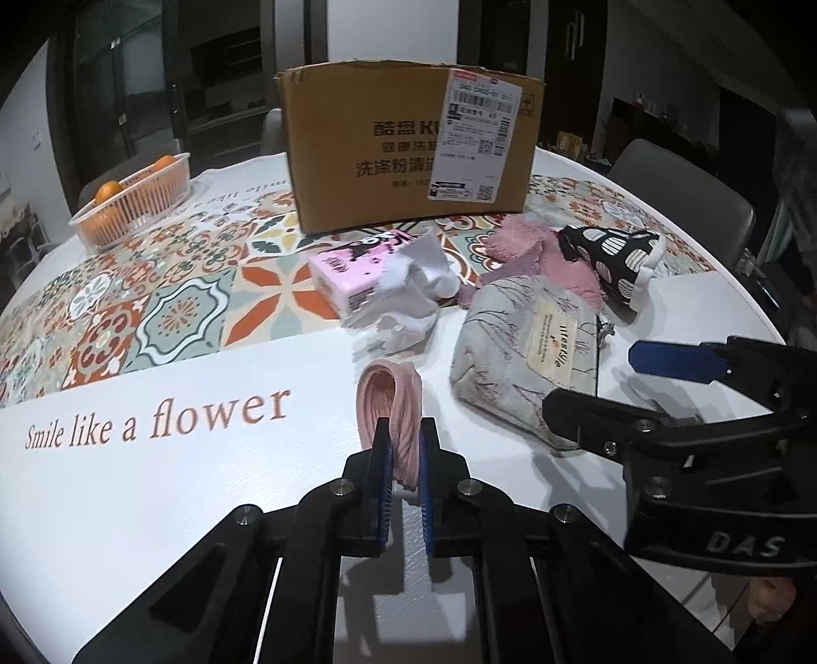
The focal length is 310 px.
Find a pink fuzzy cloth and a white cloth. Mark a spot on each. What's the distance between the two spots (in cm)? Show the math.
Pink fuzzy cloth: pixel (514, 234), depth ≈ 23.4 cm
White cloth: pixel (418, 277), depth ≈ 16.1 cm
Gap across the image ≈ 10.0 cm
Depth gap = 23.4 - 16.1 = 7.3 cm
Straight-line distance = √(gap across the image² + depth gap²) = √(10.0² + 7.3²) = 12.4 cm
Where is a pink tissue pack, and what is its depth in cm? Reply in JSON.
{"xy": [347, 273], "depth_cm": 17.0}
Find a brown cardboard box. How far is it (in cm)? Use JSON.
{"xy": [338, 107], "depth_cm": 17.6}
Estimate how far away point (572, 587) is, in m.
0.04
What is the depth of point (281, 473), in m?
0.12
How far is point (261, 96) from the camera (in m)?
2.21
